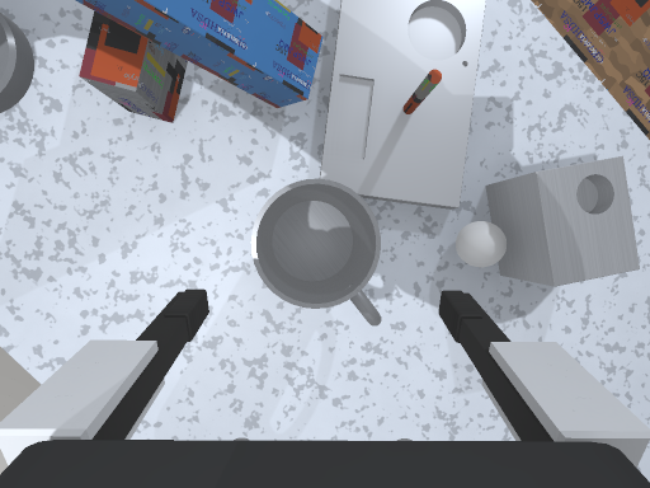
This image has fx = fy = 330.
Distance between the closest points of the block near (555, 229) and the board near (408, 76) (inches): 1.2
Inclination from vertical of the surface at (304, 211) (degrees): 90
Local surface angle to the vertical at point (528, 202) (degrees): 0
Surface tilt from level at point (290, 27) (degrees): 37
